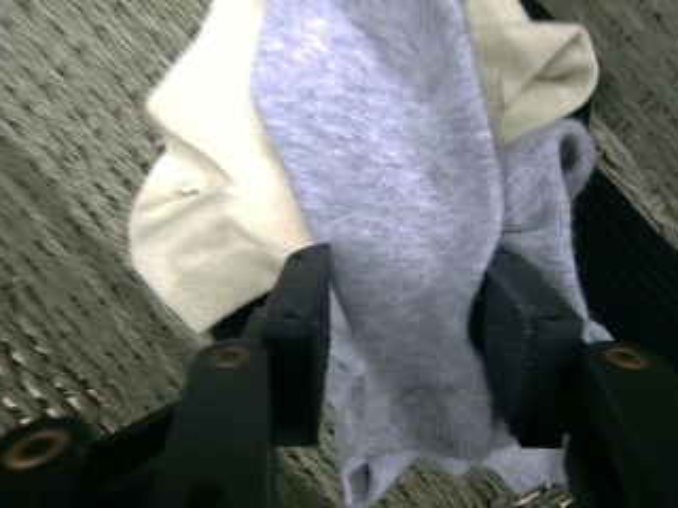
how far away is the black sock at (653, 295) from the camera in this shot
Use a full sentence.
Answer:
The black sock at (653, 295) lies at roughly 12.3 centimetres from the camera.
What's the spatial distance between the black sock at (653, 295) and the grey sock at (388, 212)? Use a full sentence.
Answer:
The estimated distance from the grey sock at (388, 212) to the black sock at (653, 295) is 8.2 centimetres.
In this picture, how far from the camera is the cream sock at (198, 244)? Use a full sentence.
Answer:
From where the picture was taken, the cream sock at (198, 244) is about 14.2 centimetres away.
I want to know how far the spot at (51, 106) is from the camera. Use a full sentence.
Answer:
The depth of the spot at (51, 106) is 17.6 centimetres.
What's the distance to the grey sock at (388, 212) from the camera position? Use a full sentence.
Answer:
The camera is separated from the grey sock at (388, 212) by 10.1 centimetres.
